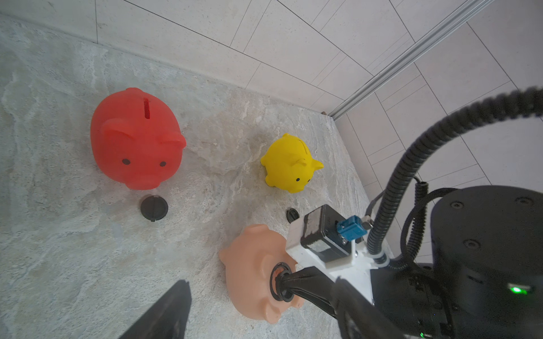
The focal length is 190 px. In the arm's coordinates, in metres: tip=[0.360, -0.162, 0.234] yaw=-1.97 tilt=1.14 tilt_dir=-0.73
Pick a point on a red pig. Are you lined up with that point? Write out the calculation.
Red pig: at (138, 143)
Going straight down, the gripper lands at: (166, 299)
Gap right in the image ≈ -0.085 m
Gap up in the image ≈ 0.138 m
Image right, in the arm's axes = (cos(yaw), sin(yaw)) = (cos(-1.97), sin(-1.97)) = (-0.389, -0.921)
Image up, in the arm's axes = (-sin(yaw), cos(yaw)) = (0.921, -0.389)
Move = gap right · image right + gap up · image up = -0.085 · (-0.389, -0.921) + 0.138 · (0.921, -0.389) = (0.160, 0.025) m
Goal = tip + move = (0.360, -0.162) + (0.160, 0.025) = (0.520, -0.137) m
Distance to move = √(0.160² + 0.025²) = 0.162 m
Lined up (within 0.02 m)? 0.162 ≥ 0.02, so no
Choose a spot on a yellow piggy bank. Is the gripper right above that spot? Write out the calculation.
Yellow piggy bank: at (287, 160)
Going straight down, the gripper lands at: (166, 299)
Gap right in the image ≈ 0.152 m
Gap up in the image ≈ 0.224 m
Image right, in the arm's axes = (cos(yaw), sin(yaw)) = (cos(-1.97), sin(-1.97)) = (-0.389, -0.921)
Image up, in the arm's axes = (-sin(yaw), cos(yaw)) = (0.921, -0.389)
Move = gap right · image right + gap up · image up = 0.152 · (-0.389, -0.921) + 0.224 · (0.921, -0.389) = (0.147, -0.227) m
Goal = tip + move = (0.360, -0.162) + (0.147, -0.227) = (0.507, -0.389) m
Distance to move = √(0.147² + (-0.227)²) = 0.270 m
Lined up (within 0.02 m)? 0.270 ≥ 0.02, so no
